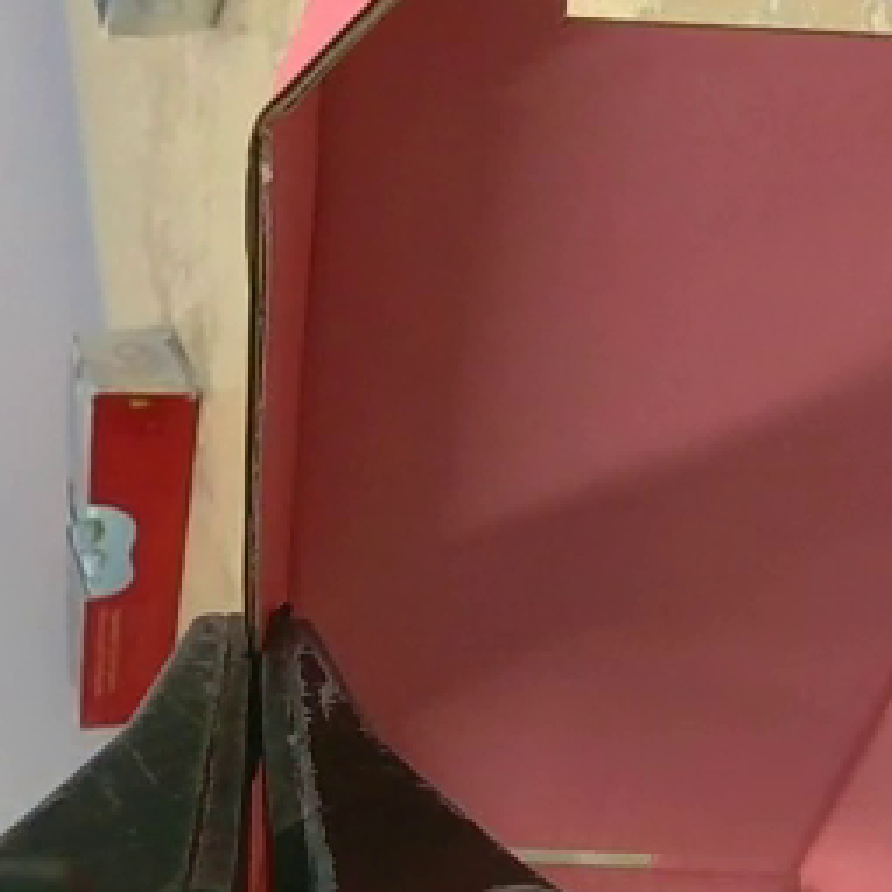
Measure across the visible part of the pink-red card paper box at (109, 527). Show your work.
Physical size ≈ 4.5 cm
Edges: (70, 526), (182, 529)
Size in the image = sqrt((182 - 70)^2 + (529 - 526)^2) = 112 px
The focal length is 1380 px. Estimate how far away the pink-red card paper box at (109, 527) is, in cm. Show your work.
Depth = focal length * physical size / size in the image = 1380 * 4.5 / 112 = 55.4 cm
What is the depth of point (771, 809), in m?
0.181
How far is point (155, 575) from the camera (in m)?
0.578
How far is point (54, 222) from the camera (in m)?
0.728
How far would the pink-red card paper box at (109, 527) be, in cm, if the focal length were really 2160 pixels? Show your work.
Depth = focal length * physical size / size in the image = 2160 * 4.5 / 112 = 86.8 cm
